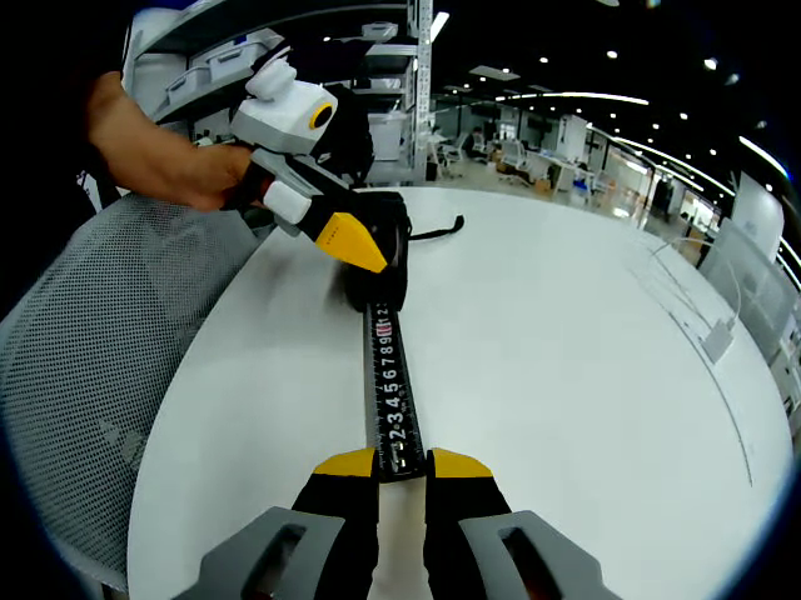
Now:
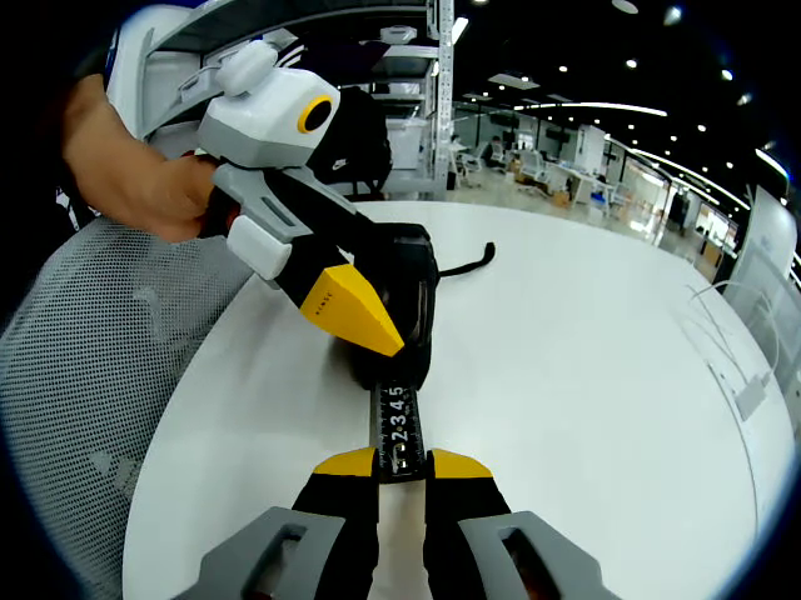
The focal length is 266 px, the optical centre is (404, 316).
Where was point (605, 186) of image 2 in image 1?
[586, 174]
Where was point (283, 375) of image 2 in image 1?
[294, 314]
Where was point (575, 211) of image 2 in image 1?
[556, 199]
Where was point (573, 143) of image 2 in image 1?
[555, 132]
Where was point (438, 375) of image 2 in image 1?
[418, 307]
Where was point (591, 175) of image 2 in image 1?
[572, 163]
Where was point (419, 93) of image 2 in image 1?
[400, 87]
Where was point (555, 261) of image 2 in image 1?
[520, 232]
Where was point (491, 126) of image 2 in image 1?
[472, 117]
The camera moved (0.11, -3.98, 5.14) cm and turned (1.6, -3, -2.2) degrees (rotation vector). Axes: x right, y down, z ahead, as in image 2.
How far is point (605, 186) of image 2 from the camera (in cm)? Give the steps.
Match in image 1: (586, 174)
Lens distortion: too large to triangulate
Depth ≈ 314.2 cm
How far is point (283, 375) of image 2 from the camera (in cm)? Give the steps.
Match in image 1: (294, 314)
Lens distortion: too large to triangulate
Depth ≈ 16.8 cm
